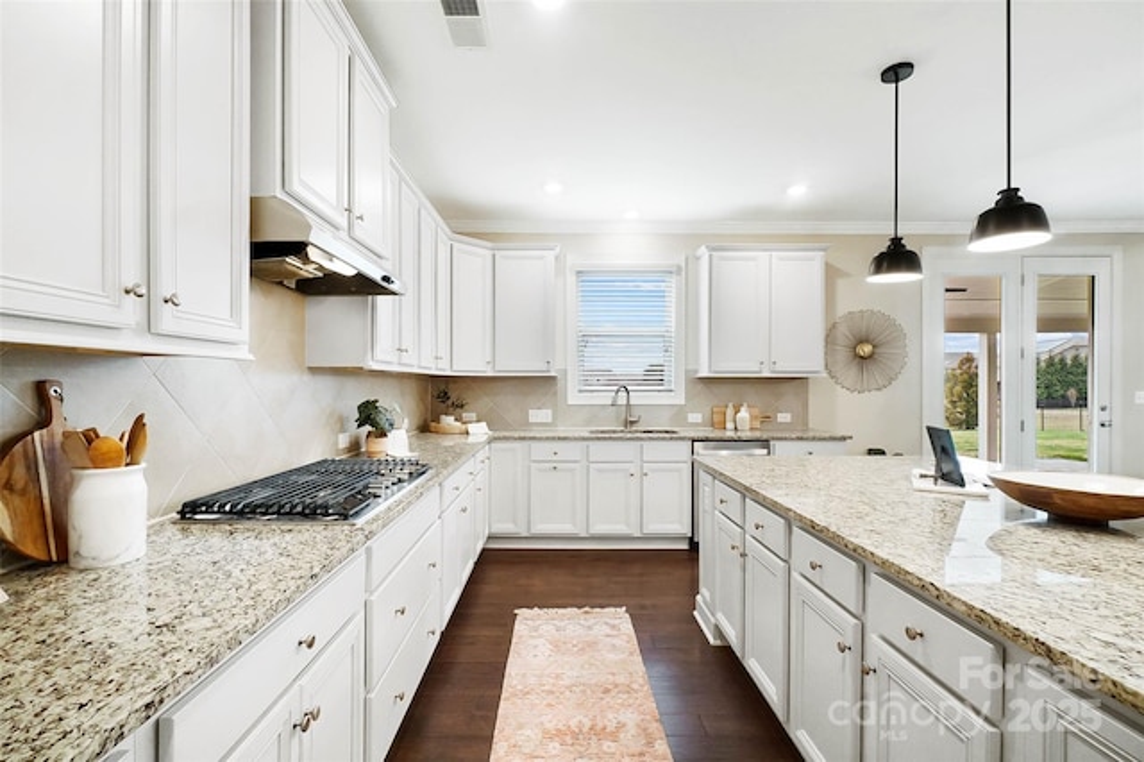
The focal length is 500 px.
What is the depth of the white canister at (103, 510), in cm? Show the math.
Endpoints: (106, 469), (106, 568)
Physical span ≈ 20.0 cm
Span in pixels = 568 - 469 = 99 px
Distance = focal length × physical span / span in pixels = 500 × 20.0 / 99 = 101.0 cm
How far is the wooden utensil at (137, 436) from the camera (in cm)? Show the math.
Endpoints: (140, 413), (134, 465)
Physical span ≈ 11.7 cm
Span in pixels = √((140 - 134)² + (465 - 413)²) = 52 px
Distance = focal length × physical span / span in pixels = 500 × 11.7 / 52 = 112.5 cm
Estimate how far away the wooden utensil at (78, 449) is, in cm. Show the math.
Endpoints: (73, 429), (78, 469)
Physical span ≈ 8.4 cm
Span in pixels = √((78 - 73)² + (469 - 429)²) = 40 px
Distance = focal length × physical span / span in pixels = 500 × 8.4 / 40 = 105.0 cm
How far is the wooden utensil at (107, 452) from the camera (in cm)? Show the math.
Endpoints: (87, 452), (126, 452)
Physical span ≈ 8.0 cm
Span in pixels = 126 - 87 = 39 px
Distance = focal length × physical span / span in pixels = 500 × 8.0 / 39 = 102.6 cm
